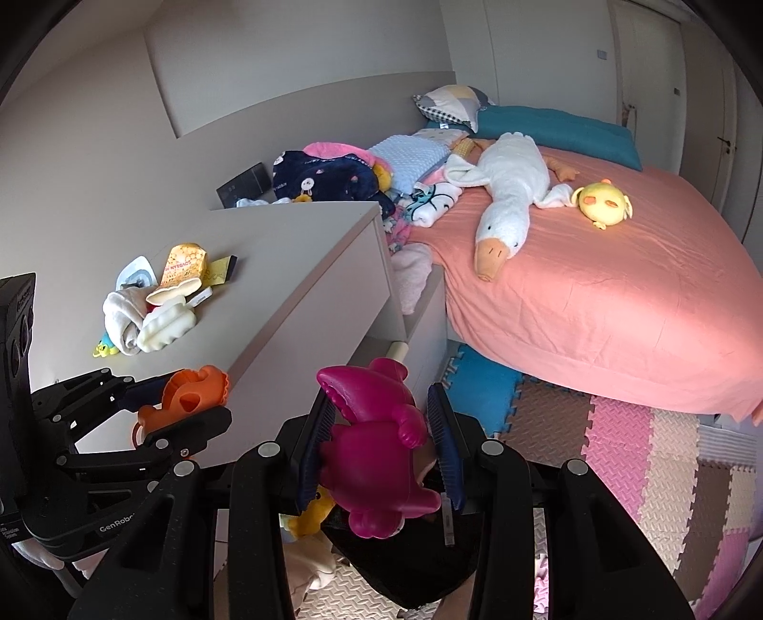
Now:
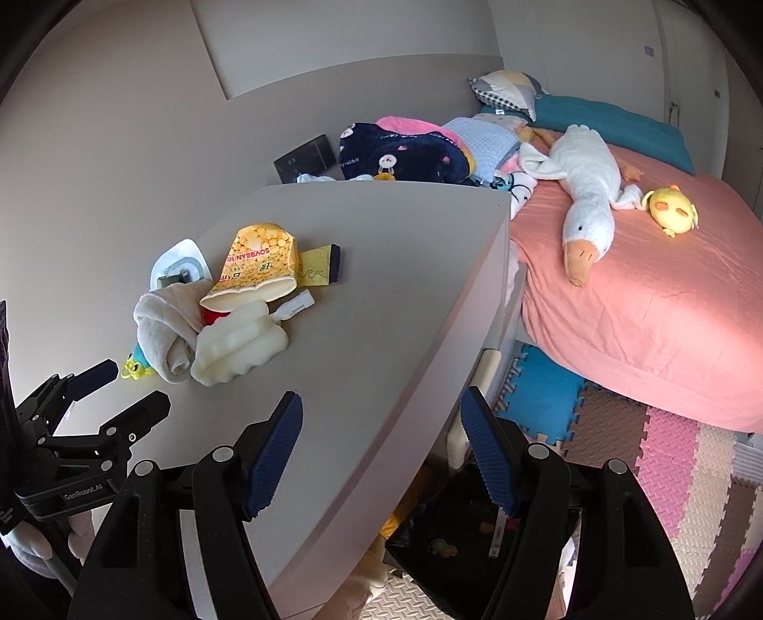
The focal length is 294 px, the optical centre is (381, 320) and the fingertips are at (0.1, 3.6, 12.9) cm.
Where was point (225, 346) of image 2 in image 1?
[157, 325]
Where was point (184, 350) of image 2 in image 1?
[135, 331]
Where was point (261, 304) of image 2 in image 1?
[179, 297]
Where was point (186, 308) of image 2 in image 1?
[137, 303]
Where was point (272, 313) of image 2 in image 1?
[187, 302]
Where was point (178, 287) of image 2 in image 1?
[133, 289]
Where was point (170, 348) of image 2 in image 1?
[125, 329]
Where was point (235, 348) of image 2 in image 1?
[162, 326]
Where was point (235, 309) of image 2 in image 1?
[165, 302]
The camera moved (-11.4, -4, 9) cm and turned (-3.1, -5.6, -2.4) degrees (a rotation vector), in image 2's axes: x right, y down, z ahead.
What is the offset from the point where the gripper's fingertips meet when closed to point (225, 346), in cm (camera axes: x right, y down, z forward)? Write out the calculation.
Same point in image 1: (157, 325)
Lens distortion: too large to triangulate
Depth by eye ≈ 19.7 cm
Right of the camera ≈ -11.6 cm
Down from the camera ≈ 1.9 cm
Offset = (right, down, depth) - fingertips = (-11.6, 1.9, 19.7) - (0.1, 3.6, 12.9) = (-11.7, -1.7, 6.8) cm
Would the fingertips close on that exact spot? no
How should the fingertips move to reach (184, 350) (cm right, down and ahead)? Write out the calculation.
Same point in image 1: (135, 331)
Lens distortion: too large to triangulate
Depth by eye ≈ 21.6 cm
Right of the camera ≈ -17.4 cm
Down from the camera ≈ 2.7 cm
Offset = (right, down, depth) - fingertips = (-17.4, 2.7, 21.6) - (0.1, 3.6, 12.9) = (-17.5, -0.9, 8.7) cm
Would the fingertips close on that exact spot? no
